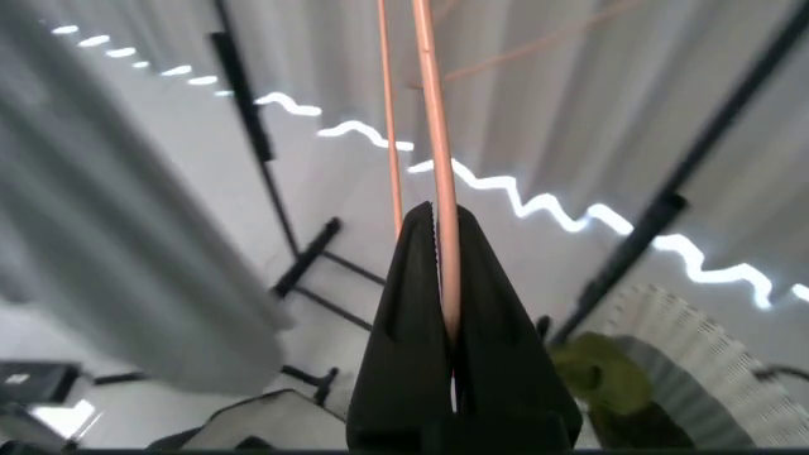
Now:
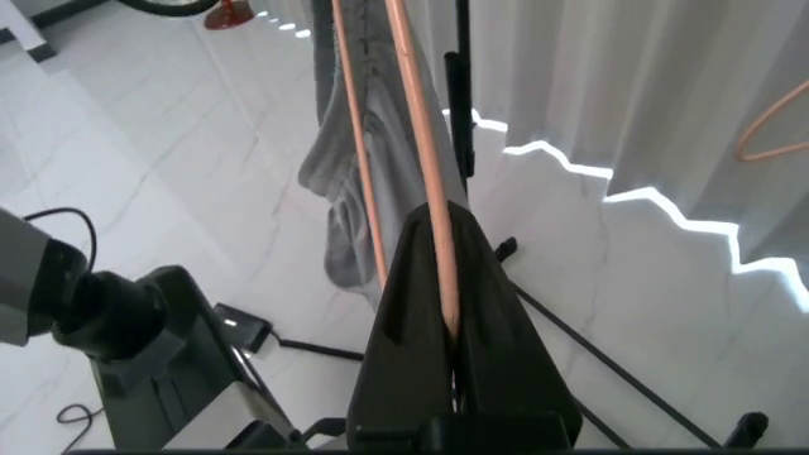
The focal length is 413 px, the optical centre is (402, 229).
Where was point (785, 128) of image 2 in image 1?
[526, 91]
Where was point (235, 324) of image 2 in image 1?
[26, 377]
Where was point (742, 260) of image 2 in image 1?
[522, 205]
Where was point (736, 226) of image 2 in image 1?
[513, 179]
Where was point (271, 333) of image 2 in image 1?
[80, 375]
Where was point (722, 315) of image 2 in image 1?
[513, 249]
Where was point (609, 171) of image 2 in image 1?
[410, 144]
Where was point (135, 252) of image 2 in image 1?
out of view
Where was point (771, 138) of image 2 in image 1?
[520, 100]
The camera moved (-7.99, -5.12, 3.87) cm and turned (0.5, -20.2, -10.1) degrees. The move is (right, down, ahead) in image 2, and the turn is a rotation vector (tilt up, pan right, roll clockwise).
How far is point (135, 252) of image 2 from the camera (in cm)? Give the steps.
Match in image 1: out of view, so can't triangulate
Depth ~ 171.7 cm
